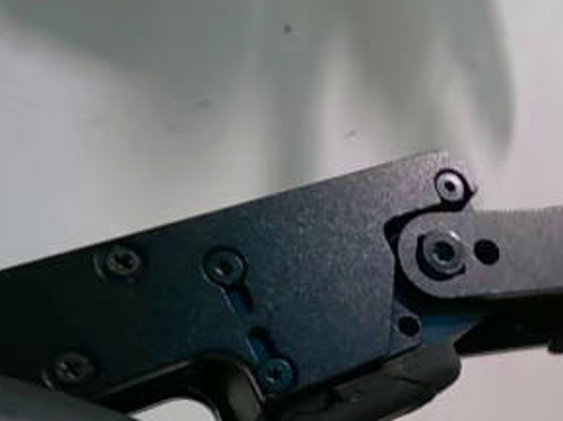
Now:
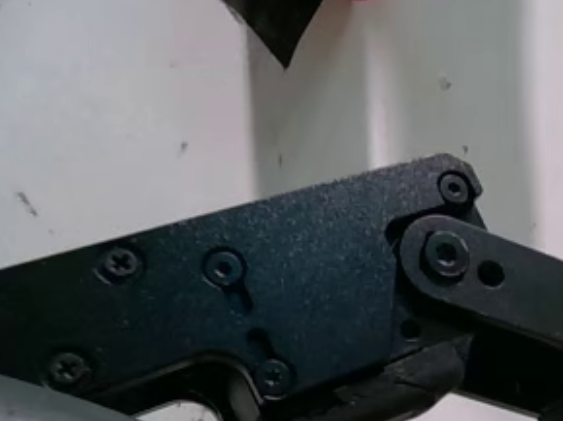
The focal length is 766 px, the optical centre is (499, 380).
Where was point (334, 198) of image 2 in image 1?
on the gripper
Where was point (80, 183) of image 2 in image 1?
out of view
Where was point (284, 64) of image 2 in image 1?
out of view
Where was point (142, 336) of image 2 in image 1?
on the gripper
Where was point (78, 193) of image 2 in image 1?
out of view
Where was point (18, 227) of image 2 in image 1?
out of view
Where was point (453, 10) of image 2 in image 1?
out of view
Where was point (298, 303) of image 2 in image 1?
on the gripper
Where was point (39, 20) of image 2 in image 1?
out of view
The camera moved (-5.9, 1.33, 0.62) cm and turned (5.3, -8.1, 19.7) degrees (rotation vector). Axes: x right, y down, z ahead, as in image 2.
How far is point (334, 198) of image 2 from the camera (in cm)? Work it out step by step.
Match in image 1: it moves with the camera, so can't triangulate
Depth by eye ≈ 8.7 cm
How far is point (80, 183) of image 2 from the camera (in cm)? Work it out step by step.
Match in image 1: out of view, so can't triangulate
Depth by eye ≈ 18.5 cm
